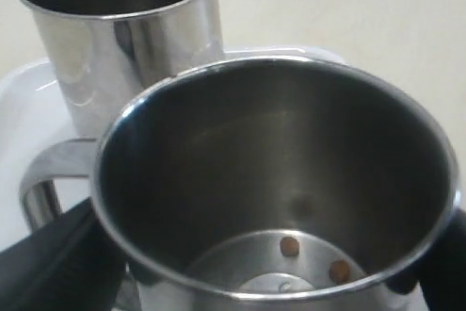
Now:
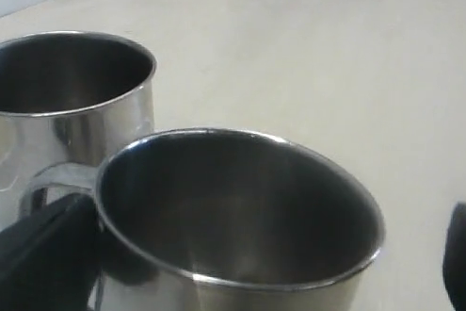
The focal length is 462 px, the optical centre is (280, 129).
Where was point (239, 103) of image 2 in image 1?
[301, 19]
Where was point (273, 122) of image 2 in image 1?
[338, 38]
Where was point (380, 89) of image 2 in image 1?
[454, 0]
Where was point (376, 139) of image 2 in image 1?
[451, 52]
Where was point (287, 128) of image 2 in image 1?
[353, 43]
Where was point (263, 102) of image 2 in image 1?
[326, 18]
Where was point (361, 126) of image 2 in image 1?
[433, 39]
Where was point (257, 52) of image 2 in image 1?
out of view
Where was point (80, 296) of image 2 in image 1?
on the gripper
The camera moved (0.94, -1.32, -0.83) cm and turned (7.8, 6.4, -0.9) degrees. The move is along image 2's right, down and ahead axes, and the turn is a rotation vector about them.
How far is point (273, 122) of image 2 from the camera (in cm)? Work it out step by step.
Same point in image 1: (338, 38)
Lens distortion: small
Corrected for the turn = (338, 38) rotated by (-7.8, -6.4, 0.9) degrees = (286, 103)
Parallax in y = 103 - 122 = -19 px
Pixels from centre = 103 - 129 = -26 px
Depth = (focal length × move down - pixels from centre × move ahead) / parallax = (462 × (-1.32) - (-26) × (-0.83)) / (-19) = (-609.84 - 21.58) / (-19) = -631.42 / (-19) = 33.2 cm
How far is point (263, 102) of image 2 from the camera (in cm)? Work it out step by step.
Same point in image 1: (326, 18)
Lens distortion: small
Corrected for the turn = (326, 18) rotated by (-7.8, -6.4, 0.9) degrees = (275, 84)
Parallax in y = 84 - 102 = -18 px
Pixels from centre = 84 - 129 = -45 px
Depth = (focal length × move down - pixels from centre × move ahead) / parallax = (462 × (-1.32) - (-45) × (-0.83)) / (-18) = (-609.84 - 37.35) / (-18) = -647.19 / (-18) = 36.0 cm
